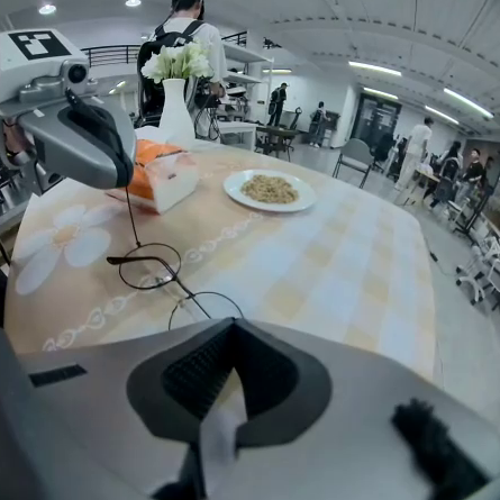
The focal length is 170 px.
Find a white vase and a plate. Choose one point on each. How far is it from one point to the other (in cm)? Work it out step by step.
White vase: pixel (175, 120), depth ≈ 39.1 cm
Plate: pixel (238, 179), depth ≈ 29.5 cm
Offset across the image ≈ 27.2 cm
Depth offset = 39.1 - 29.5 = 9.6 cm
Straight-line distance = sqrt(offset across the image^2 + depth offset^2) = sqrt(27.2^2 + 9.6^2) = 28.8 cm
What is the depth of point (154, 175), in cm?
18.8
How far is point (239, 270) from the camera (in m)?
0.156
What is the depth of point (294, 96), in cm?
374.7
